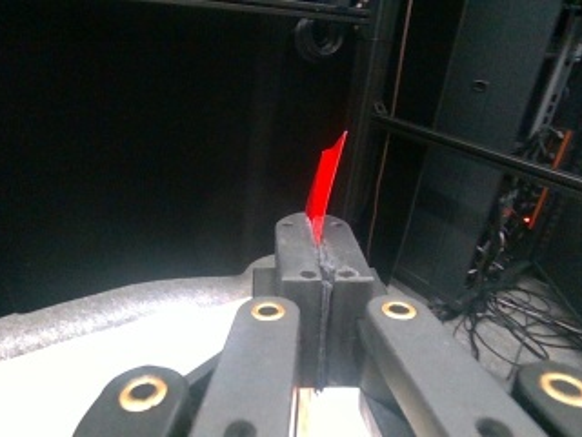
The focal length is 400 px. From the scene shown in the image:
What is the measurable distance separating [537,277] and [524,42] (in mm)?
1154

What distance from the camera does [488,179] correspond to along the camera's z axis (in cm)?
133.9

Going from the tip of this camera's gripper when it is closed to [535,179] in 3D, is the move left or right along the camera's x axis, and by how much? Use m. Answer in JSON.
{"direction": "right", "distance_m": 0.542}

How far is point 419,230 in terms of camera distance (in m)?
1.552

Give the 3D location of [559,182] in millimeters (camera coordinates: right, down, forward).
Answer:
(573, -76, 864)

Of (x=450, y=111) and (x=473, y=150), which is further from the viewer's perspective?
(x=450, y=111)

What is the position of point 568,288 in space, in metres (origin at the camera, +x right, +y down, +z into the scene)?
(1.119, 0.283, 1.632)

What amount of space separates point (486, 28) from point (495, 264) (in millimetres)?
934

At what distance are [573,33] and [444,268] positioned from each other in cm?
96.1

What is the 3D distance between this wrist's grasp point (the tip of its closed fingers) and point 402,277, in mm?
1631

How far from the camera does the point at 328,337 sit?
0.267 ft

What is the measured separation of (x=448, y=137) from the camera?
1.060 meters

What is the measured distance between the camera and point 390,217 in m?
1.530

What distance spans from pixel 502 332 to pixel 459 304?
20.7 centimetres

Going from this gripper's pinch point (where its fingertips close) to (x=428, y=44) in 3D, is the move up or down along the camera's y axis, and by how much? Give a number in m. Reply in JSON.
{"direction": "up", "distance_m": 0.540}

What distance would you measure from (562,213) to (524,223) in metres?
0.148

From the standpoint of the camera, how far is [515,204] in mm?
1670

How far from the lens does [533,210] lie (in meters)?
1.730

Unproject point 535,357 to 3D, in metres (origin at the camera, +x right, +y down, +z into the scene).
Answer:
(0.878, 0.501, 1.448)

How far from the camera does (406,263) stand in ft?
5.340

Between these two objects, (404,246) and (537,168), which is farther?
(404,246)

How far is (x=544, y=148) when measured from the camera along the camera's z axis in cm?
162.5

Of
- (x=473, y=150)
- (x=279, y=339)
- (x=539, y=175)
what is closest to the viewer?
(x=279, y=339)

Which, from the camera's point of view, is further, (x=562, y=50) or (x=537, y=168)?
(x=562, y=50)

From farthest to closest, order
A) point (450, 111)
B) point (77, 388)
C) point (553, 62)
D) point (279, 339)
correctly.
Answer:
point (553, 62) → point (450, 111) → point (77, 388) → point (279, 339)

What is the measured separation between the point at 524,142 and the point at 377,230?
2.264ft

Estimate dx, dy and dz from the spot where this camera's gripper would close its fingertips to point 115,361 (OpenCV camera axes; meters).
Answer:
(-0.184, 0.139, 0.283)
